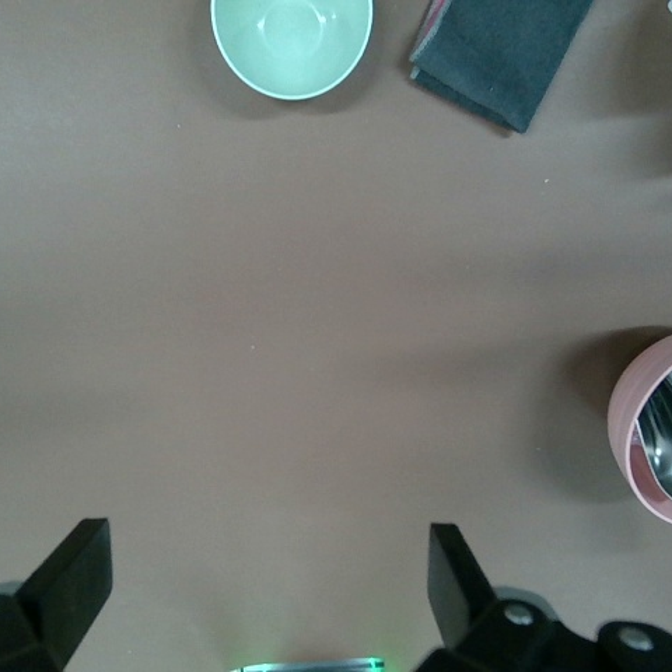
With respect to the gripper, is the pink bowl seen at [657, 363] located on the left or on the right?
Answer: For the pink bowl seen at [657, 363], it's right.
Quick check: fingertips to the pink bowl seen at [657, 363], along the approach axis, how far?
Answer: Around 31.2 centimeters forward.
